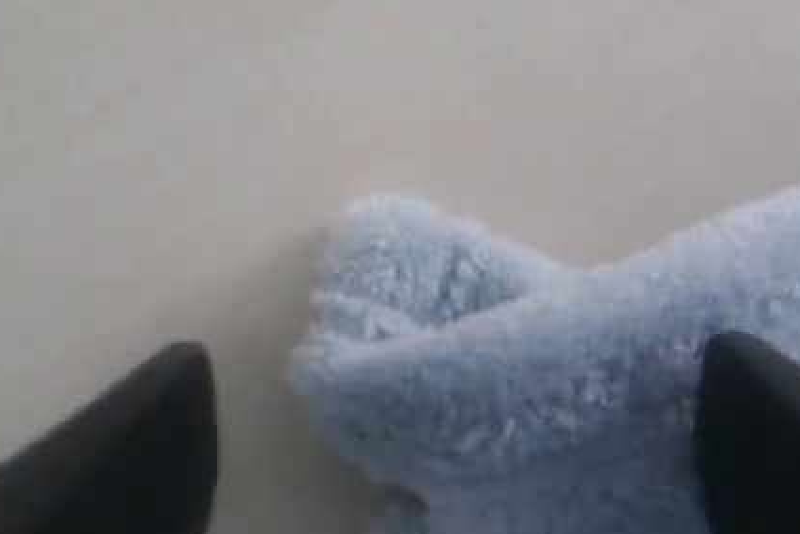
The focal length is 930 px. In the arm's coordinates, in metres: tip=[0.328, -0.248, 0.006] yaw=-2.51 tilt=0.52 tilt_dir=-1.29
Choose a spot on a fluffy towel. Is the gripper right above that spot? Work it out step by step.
Fluffy towel: pixel (509, 386)
Where the gripper would land: (462, 444)
Gap right in the image ≈ 0.007 m
Gap up in the image ≈ 0.007 m
Image right, in the arm's axes = (cos(yaw), sin(yaw)) = (cos(-2.51), sin(-2.51)) = (-0.807, -0.590)
Image up, in the arm's axes = (-sin(yaw), cos(yaw)) = (0.590, -0.807)
Move = gap right * image right + gap up * image up = 0.007 * (-0.807, -0.590) + 0.007 * (0.590, -0.807) = (-0.002, -0.010) m
Target = tip + move = (0.328, -0.248) + (-0.002, -0.010) = (0.326, -0.258) m
Distance to move = sqrt((-0.002)^2 + (-0.010)^2) = 0.010 m
Lined up (within 0.02 m)? 0.010 < 0.02, so yes
